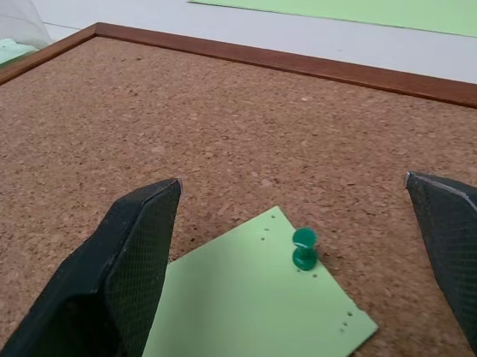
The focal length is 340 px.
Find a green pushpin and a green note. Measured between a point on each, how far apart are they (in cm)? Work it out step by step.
Green pushpin: at (304, 247), depth: about 9.7 cm
Green note: at (250, 297), depth: about 9.6 cm
Offset in the image plane: about 2.1 cm
Depth offset = 9.7 - 9.6 = 0.1 cm
Total distance = sqrt(offset in the image plane^2 + depth offset^2) = sqrt(2.1^2 + 0.1^2) = 2.1 cm
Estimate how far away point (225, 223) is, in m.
0.12
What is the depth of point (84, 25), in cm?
31.1
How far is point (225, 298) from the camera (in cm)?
9.7
